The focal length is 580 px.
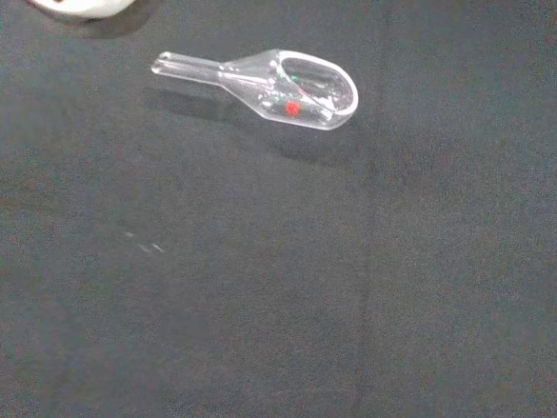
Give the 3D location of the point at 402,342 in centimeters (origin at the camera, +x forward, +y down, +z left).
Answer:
(26.2, 6.0, -5.6)

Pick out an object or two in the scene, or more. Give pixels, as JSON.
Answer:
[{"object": "small glass scoop", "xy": [284, 88]}]

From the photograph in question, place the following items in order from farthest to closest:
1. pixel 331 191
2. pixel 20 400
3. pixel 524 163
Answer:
pixel 524 163 > pixel 331 191 > pixel 20 400

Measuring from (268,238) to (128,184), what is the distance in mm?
72

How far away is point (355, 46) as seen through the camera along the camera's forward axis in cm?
34.9

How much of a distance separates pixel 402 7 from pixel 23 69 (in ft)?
0.75

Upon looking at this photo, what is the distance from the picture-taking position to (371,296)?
271 mm

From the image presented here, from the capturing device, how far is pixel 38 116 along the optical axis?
0.29 meters

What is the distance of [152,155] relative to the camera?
28.7 cm

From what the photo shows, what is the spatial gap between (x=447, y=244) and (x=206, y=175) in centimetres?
12.6

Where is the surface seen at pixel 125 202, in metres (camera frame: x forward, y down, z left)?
(0.272, -0.003, 0.071)

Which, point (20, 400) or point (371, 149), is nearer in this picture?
point (20, 400)

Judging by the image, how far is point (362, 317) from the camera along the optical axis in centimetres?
26.5

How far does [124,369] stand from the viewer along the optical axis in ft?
0.77

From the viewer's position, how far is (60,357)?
0.23 meters

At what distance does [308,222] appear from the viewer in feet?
0.93

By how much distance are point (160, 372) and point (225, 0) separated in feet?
0.73

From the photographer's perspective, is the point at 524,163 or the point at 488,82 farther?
the point at 488,82
